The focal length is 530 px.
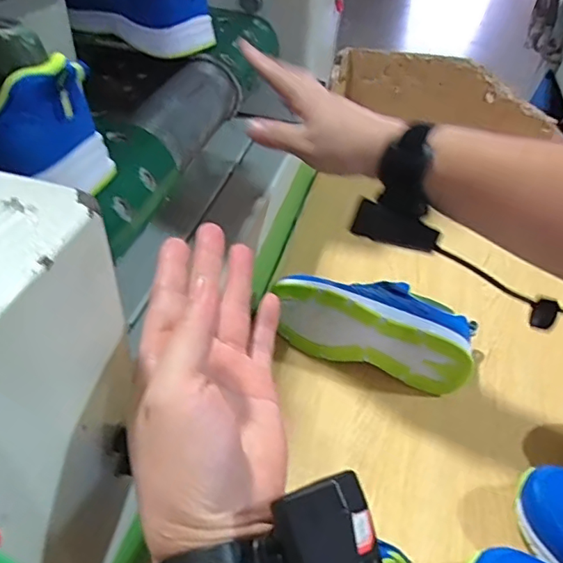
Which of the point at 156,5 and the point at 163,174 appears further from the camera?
the point at 156,5

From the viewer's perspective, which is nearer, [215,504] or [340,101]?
[215,504]

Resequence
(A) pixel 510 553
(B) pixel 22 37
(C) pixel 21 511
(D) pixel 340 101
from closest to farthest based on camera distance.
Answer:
(C) pixel 21 511
(B) pixel 22 37
(A) pixel 510 553
(D) pixel 340 101

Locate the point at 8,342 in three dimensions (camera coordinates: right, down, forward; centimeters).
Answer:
(-8.9, 2.0, 17.6)

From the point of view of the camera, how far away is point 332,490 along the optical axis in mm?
205

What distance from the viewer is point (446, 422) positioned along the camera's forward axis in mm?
498

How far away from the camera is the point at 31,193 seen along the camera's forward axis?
0.217 m

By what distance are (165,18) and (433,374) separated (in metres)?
0.396

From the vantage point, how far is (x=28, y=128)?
0.835 feet

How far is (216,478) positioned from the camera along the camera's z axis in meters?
0.212

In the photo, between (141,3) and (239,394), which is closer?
(239,394)

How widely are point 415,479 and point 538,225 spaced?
0.236 m

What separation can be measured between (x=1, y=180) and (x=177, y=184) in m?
0.299

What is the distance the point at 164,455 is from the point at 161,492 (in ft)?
0.047

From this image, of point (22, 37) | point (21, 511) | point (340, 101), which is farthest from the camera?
point (340, 101)

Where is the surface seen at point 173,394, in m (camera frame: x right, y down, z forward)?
(-0.044, 0.046, 0.219)

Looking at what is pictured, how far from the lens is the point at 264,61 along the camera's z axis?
0.453 meters

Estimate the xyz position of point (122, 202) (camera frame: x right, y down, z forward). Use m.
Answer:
(-0.097, -0.048, 0.325)

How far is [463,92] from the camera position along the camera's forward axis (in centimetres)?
86.5

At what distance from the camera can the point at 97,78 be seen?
58.4 cm

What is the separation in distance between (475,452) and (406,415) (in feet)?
0.219

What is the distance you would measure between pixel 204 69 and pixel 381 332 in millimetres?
284

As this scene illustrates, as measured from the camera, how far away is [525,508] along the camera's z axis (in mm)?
412
